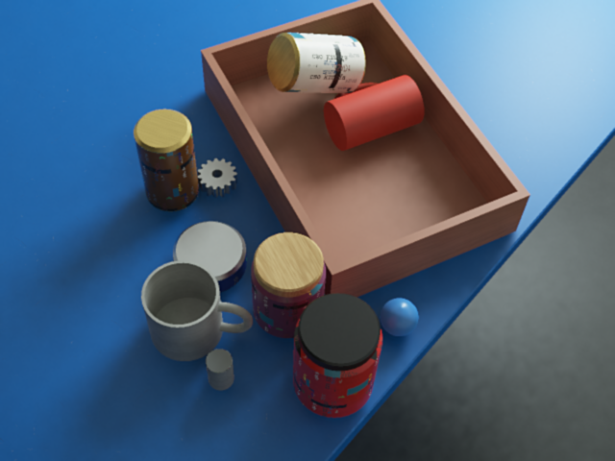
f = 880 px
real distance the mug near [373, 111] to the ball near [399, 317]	284 millimetres
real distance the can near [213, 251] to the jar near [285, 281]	137 millimetres
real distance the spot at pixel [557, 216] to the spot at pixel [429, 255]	1064 millimetres
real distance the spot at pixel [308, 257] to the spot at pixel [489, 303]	1020 millimetres
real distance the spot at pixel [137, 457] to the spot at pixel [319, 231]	344 millimetres
